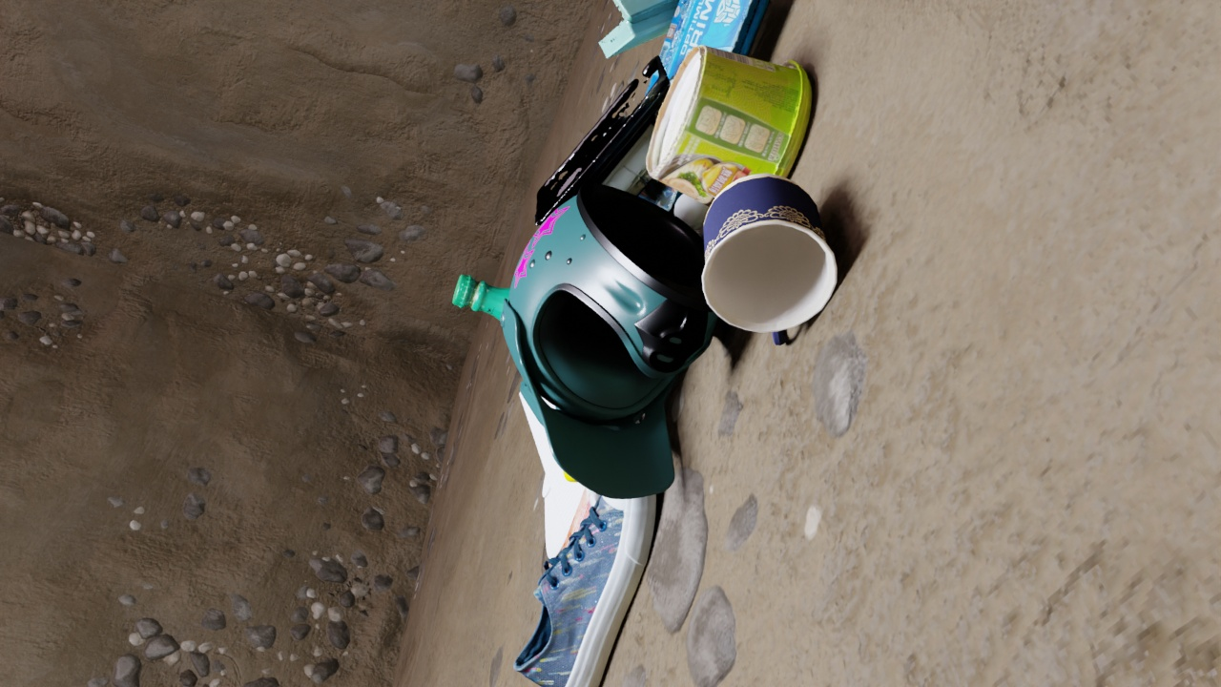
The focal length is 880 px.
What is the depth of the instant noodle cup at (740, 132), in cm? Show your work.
Edges: (653, 125), (808, 124)
True size ≈ 13.3 cm
Apparent size = √((808 − 653)² + (125 − 124)²) = 155 px
Depth = focal length × true size ÷ apparent size = 880 × 13.3 ÷ 155 = 75.5 cm
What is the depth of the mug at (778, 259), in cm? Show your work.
Edges: (775, 175), (775, 344)
True size ≈ 11.7 cm
Apparent size = 344 − 175 = 169 px
Depth = focal length × true size ÷ apparent size = 880 × 11.7 ÷ 169 = 60.9 cm
